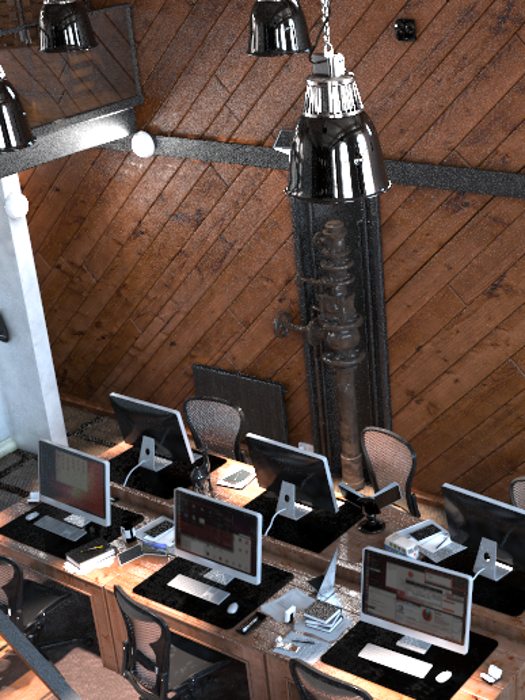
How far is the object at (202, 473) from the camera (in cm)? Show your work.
Edges: (203, 452), (206, 494)
Actual size ≈ 31.3 cm
Apparent size = √((206 - 203)² + (494 - 452)²) = 42 px
Focal length ≈ 1200 px
Distance = focal length × actual size / apparent size = 1200 × 31.3 / 42 = 894.3 cm
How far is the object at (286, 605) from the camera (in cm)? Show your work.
Edges: (260, 611), (314, 598)
Actual size ≈ 35.4 cm
Apparent size = √((314 - 260)² + (611 - 598)²) = 56 px
Distance = focal length × actual size / apparent size = 1200 × 35.4 / 56 = 758.6 cm
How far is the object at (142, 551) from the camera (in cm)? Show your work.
Edges: (117, 559), (165, 548)
Actual size ≈ 33.5 cm
Apparent size = √((165 - 117)² + (559 - 548)²) = 49 px
Distance = focal length × actual size / apparent size = 1200 × 33.5 / 49 = 820.4 cm
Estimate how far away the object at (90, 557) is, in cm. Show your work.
Edges: (65, 568), (115, 548)
Actual size ≈ 36.7 cm
Apparent size = √((115 - 65)² + (568 - 548)²) = 54 px
Distance = focal length × actual size / apparent size = 1200 × 36.7 / 54 = 815.6 cm
